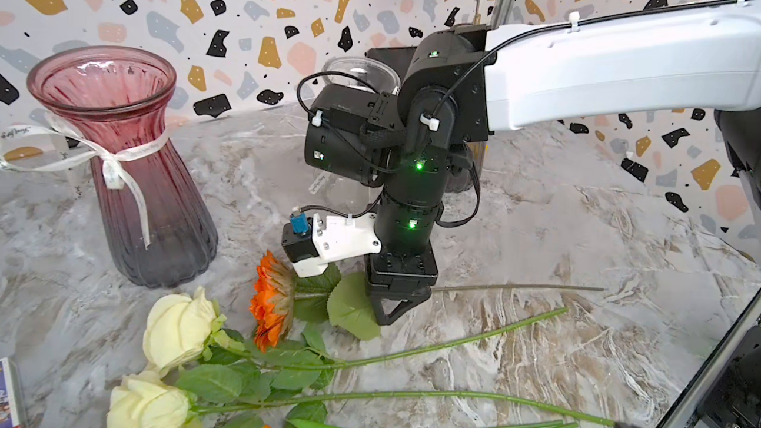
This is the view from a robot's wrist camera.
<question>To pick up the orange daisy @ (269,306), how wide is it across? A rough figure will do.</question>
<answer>Approximately 4 cm.</answer>
